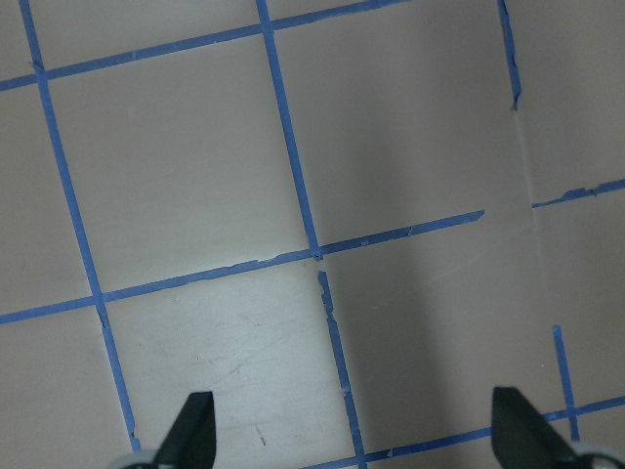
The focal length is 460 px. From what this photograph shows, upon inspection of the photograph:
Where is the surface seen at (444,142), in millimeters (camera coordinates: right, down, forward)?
(129, -96, 474)

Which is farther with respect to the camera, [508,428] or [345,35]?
[345,35]

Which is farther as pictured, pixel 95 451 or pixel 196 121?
pixel 95 451

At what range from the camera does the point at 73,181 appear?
1.541 ft

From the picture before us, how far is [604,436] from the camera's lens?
1.677ft

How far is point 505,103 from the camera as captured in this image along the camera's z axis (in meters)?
0.472

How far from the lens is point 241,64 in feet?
1.514

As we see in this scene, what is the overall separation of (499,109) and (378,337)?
0.887 ft

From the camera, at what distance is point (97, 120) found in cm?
46.4

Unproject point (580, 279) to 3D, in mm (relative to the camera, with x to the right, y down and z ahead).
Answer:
(281, 49, 492)

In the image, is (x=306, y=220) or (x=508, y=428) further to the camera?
(x=306, y=220)

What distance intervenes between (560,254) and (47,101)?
55.6cm

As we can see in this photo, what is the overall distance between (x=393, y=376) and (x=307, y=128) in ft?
0.921

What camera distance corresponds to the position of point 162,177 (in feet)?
1.547

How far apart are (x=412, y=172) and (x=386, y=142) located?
42mm

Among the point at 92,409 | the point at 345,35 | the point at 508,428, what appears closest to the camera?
the point at 508,428

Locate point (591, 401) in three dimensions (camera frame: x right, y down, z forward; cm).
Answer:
(30.2, 18.6, 50.6)

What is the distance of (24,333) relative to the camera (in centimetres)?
48.4

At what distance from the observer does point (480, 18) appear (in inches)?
18.17

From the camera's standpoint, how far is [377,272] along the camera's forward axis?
0.486m

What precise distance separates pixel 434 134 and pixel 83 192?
36.7cm

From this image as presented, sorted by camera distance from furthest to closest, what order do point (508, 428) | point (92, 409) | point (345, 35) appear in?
1. point (92, 409)
2. point (345, 35)
3. point (508, 428)

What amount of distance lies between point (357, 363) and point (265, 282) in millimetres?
134
